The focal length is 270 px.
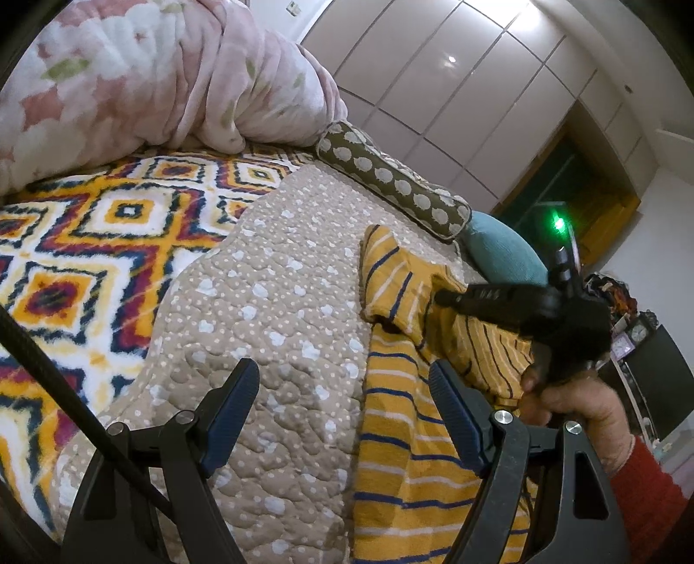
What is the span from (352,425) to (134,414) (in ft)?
0.46

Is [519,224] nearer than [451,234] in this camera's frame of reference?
No

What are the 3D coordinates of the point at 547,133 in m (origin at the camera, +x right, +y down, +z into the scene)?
(1.707, -1.327, 1.463)

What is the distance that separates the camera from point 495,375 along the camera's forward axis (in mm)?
265

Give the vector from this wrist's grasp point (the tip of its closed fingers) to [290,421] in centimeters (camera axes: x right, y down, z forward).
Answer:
(-3.3, 4.5, 1.7)

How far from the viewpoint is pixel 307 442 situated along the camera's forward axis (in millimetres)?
143

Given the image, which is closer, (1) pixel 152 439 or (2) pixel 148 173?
(1) pixel 152 439

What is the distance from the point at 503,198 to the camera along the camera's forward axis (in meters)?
1.91

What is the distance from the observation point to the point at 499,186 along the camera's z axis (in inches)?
73.36

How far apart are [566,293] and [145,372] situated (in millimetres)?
264

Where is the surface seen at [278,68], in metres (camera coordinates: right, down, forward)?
(-0.103, -0.343, 0.296)

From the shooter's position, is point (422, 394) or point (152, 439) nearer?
point (152, 439)

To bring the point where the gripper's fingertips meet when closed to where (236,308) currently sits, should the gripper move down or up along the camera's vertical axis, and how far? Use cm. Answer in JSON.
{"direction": "up", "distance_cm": 2.2}

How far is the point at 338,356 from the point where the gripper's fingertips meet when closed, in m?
0.08

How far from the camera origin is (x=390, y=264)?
306 mm

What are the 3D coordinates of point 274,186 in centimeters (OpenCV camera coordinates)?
(-10.7, -15.8, 37.3)

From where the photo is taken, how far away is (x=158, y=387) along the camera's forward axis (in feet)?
0.36

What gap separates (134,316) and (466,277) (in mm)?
575

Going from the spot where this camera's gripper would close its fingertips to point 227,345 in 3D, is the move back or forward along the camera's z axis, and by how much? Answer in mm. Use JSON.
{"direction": "forward", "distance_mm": 30}

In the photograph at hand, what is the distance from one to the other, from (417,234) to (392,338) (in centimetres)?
37.4

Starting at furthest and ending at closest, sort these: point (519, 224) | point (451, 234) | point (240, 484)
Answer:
point (519, 224), point (451, 234), point (240, 484)

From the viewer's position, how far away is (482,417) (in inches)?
2.87

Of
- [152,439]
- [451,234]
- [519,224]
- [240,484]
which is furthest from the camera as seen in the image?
[519,224]

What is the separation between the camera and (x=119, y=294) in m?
0.14

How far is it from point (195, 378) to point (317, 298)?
0.14 meters

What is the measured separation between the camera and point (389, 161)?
566 mm

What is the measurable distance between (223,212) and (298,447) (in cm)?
23.4
